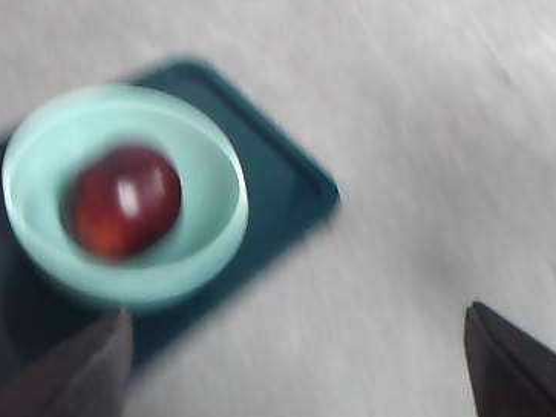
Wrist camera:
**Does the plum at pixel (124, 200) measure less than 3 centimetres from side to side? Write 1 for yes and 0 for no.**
0

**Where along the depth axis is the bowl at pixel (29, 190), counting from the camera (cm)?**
36.9 centimetres

